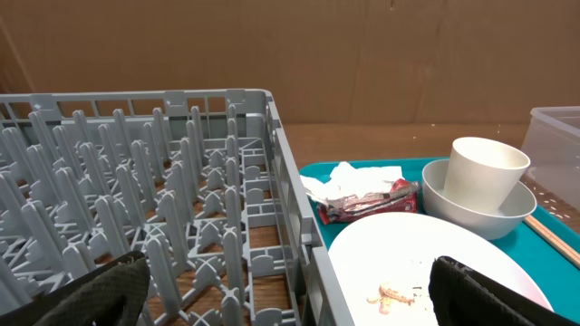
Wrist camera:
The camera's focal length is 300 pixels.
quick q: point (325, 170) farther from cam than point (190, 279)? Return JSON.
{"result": true}
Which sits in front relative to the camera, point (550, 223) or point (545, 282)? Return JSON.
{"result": "point (545, 282)"}
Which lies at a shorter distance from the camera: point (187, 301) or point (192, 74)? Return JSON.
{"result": "point (187, 301)"}
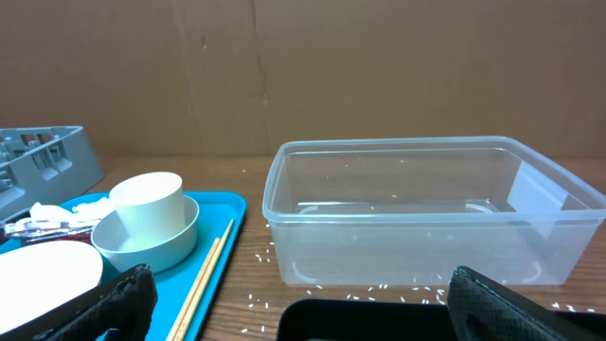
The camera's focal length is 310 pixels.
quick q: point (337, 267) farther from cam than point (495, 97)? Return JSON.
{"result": false}
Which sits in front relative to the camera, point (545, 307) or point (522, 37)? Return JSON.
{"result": "point (545, 307)"}
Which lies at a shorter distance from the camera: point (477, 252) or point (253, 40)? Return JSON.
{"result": "point (477, 252)"}
